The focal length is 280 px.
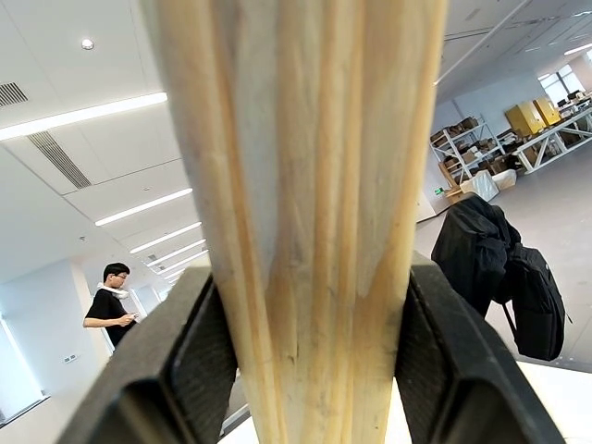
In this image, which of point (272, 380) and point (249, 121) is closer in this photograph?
point (249, 121)

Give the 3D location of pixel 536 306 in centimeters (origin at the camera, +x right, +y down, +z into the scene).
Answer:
(91.7, 29.1, 113.0)

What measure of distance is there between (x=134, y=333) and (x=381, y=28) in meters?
0.078

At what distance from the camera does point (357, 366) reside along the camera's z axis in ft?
0.250

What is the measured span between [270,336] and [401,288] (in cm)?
3.5

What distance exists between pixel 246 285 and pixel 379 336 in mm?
36

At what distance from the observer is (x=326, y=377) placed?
0.254 ft

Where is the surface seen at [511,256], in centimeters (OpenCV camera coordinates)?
(82.3, 9.1, 114.8)

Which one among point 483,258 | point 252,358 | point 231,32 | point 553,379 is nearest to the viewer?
point 231,32

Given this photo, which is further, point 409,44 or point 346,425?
point 346,425

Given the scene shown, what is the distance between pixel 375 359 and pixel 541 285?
1.375m

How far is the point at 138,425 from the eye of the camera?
5.4 centimetres

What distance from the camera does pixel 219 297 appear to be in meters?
0.069

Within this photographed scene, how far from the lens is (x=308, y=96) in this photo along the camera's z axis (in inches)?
2.18

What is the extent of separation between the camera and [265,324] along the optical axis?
0.071m

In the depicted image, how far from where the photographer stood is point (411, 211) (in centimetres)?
6.3

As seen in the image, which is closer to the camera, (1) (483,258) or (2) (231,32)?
(2) (231,32)

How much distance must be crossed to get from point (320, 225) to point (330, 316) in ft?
0.078

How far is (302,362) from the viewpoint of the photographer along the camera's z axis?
0.248ft

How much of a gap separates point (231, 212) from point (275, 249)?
13 mm

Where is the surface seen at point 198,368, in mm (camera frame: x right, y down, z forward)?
(-24, 29, 61)

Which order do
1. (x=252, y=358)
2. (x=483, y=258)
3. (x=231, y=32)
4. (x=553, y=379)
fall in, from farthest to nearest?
(x=483, y=258), (x=553, y=379), (x=252, y=358), (x=231, y=32)

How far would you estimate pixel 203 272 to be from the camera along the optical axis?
7.1 centimetres
